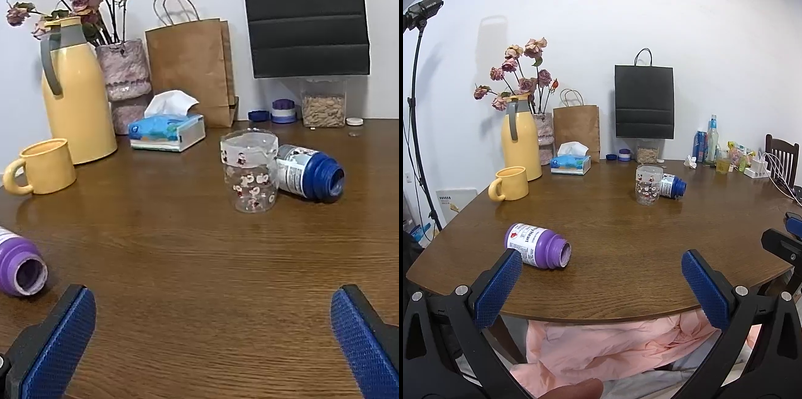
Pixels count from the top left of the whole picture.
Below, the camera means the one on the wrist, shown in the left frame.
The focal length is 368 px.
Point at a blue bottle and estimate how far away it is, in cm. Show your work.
Location: (307, 171)
Opposite edges: (305, 199), (315, 150)
Size in pixels = √((315 - 305)² + (199 - 150)²) = 50 px
Actual size ≈ 6.4 cm
Distance from the camera = focal length × actual size / size in pixels = 368 × 6.4 / 50 = 47.1 cm
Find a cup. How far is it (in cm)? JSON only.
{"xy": [250, 171], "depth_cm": 42.8}
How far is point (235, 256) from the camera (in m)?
0.38
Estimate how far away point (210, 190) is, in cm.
53.9
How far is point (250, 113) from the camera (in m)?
0.88
